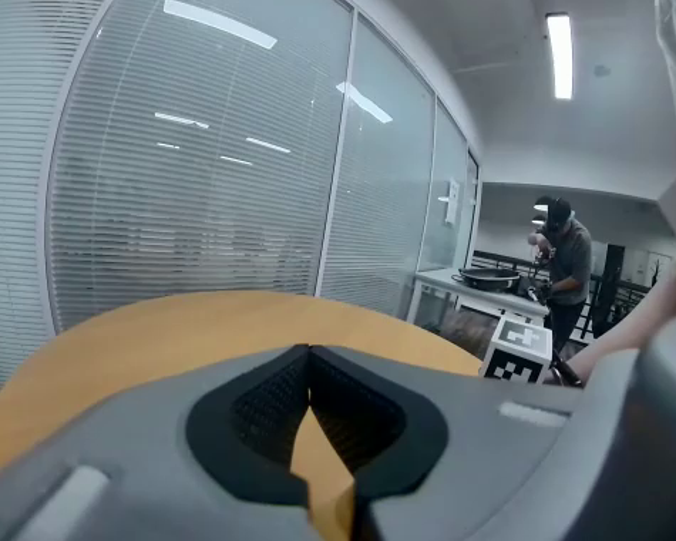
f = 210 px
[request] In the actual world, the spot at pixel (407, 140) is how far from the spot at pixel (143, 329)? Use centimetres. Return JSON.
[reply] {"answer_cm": 176.5}
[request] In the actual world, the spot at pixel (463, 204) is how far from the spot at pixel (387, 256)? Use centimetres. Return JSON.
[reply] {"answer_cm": 189.0}
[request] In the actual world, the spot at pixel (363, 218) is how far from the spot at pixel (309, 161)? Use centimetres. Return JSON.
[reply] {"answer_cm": 47.8}
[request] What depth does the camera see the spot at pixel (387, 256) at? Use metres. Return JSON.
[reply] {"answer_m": 1.509}
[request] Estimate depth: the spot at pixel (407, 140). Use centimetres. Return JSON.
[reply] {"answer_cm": 137.5}
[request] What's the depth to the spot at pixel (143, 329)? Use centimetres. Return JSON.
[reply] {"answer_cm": 37.4}
